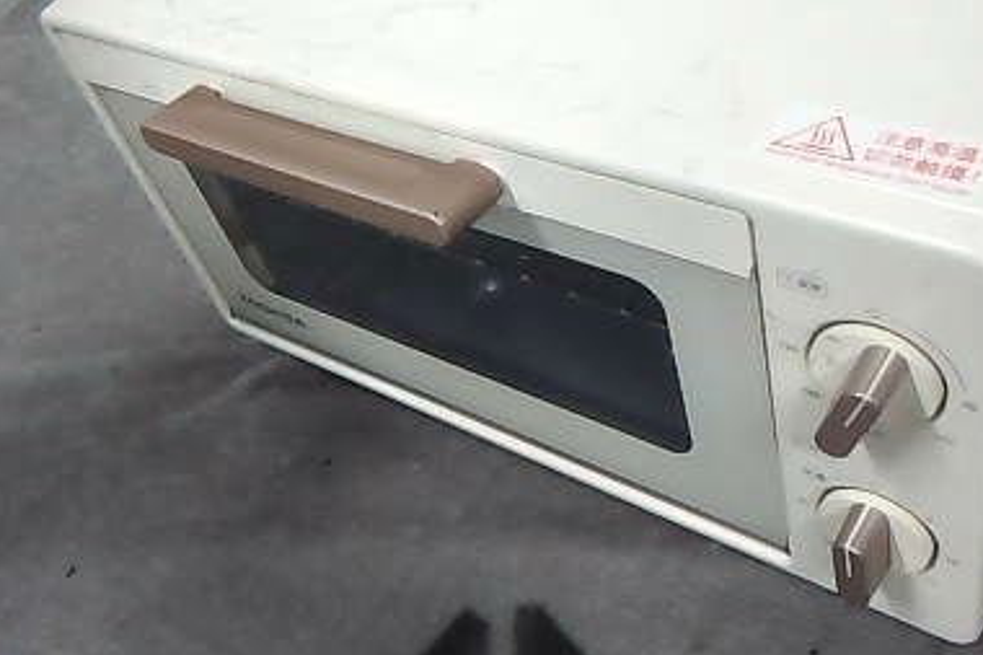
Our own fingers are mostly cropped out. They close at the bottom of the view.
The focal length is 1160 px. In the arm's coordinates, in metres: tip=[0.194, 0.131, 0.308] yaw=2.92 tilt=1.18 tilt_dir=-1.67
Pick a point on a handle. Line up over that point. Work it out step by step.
Handle: at (410, 195)
Spot straight below the gripper: below the picture
Error right in the picture ≈ -0.051 m
Error up in the picture ≈ 0.209 m
Picture right, in the arm's axes = (cos(yaw), sin(yaw)) = (cos(2.92), sin(2.92)) = (-0.976, 0.220)
Picture up, in the arm's axes = (-sin(yaw), cos(yaw)) = (-0.220, -0.976)
Move = error right * picture right + error up * picture up = -0.051 * (-0.976, 0.220) + 0.209 * (-0.220, -0.976) = (0.004, -0.215) m
New position = tip + move = (0.194, 0.131) + (0.004, -0.215) = (0.198, -0.084) m
Distance to move = sqrt(0.004^2 + (-0.215)^2) = 0.215 m
Lined up before moving (within 0.02 m)? 0.215 >= 0.02, so no
